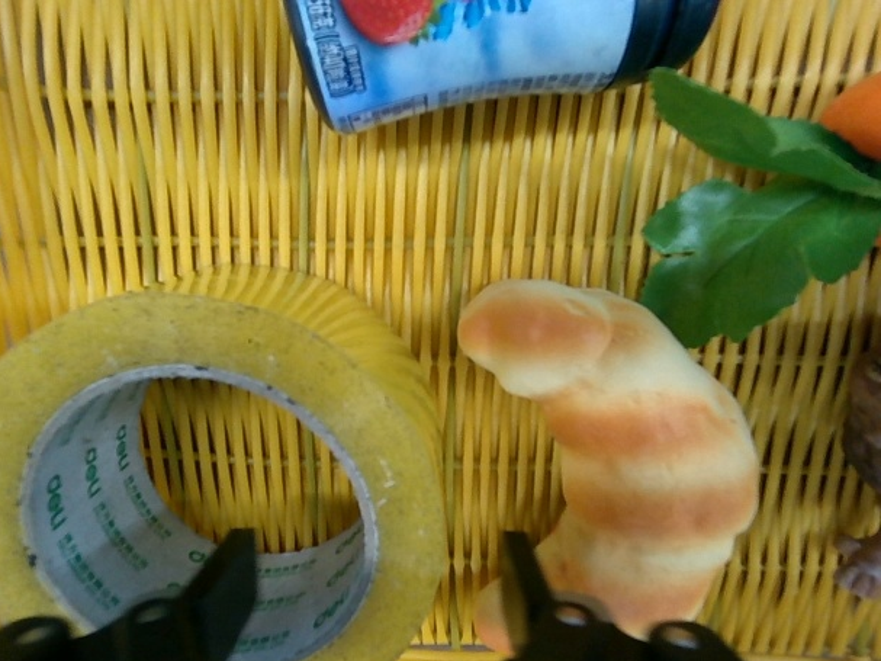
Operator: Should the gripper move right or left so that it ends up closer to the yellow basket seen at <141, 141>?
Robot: Left.
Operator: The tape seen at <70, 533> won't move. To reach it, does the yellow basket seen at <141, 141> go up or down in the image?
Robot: Down.
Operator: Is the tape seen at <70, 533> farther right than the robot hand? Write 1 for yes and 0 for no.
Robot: 0
